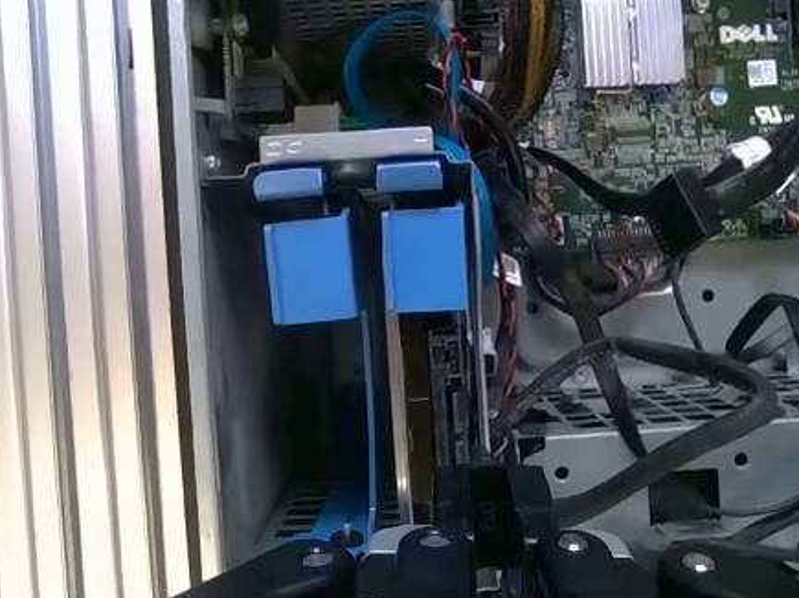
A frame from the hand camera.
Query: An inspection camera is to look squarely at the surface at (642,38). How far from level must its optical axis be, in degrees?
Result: 87
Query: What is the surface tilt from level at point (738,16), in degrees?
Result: 3
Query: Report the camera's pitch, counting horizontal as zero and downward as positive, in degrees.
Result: 86
